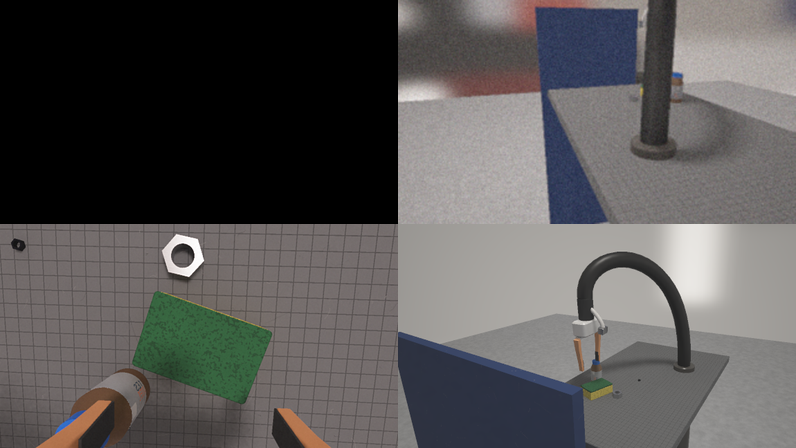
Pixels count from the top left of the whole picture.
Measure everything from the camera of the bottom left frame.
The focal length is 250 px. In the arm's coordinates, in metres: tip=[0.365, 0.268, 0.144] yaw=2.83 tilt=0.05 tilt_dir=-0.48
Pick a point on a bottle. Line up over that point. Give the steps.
Bottle: at (125, 397)
Spot straight below the gripper: (199, 380)
Error right in the picture ≈ -0.056 m
Error up in the picture ≈ -0.012 m
Picture right, in the arm's axes = (cos(yaw), sin(yaw)) = (cos(2.83), sin(2.83)) = (-0.952, 0.307)
Picture up, in the arm's axes = (-sin(yaw), cos(yaw)) = (-0.307, -0.952)
Move = error right · picture right + error up · picture up = -0.056 · (-0.952, 0.307) + (-0.012) · (-0.307, -0.952) = (0.057, -0.006) m
New position = tip + move = (0.365, 0.268) + (0.057, -0.006) = (0.422, 0.262) m
Distance to move = √(0.057² + (-0.006)²) = 0.057 m
Lined up to begin with (within 0.02 m)? 0.057 ≥ 0.02, so no
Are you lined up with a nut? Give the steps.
Nut: at (174, 247)
Spot straight below the gripper: (199, 380)
Error right in the picture ≈ -0.028 m
Error up in the picture ≈ 0.110 m
Picture right, in the arm's axes = (cos(yaw), sin(yaw)) = (cos(2.83), sin(2.83)) = (-0.952, 0.307)
Picture up, in the arm's axes = (-sin(yaw), cos(yaw)) = (-0.307, -0.952)
Move = error right · picture right + error up · picture up = -0.028 · (-0.952, 0.307) + 0.110 · (-0.307, -0.952) = (-0.007, -0.113) m
New position = tip + move = (0.365, 0.268) + (-0.007, -0.113) = (0.358, 0.155) m
Distance to move = √((-0.007)² + (-0.113)²) = 0.113 m
Lined up (within 0.02 m)? 0.113 ≥ 0.02, so no
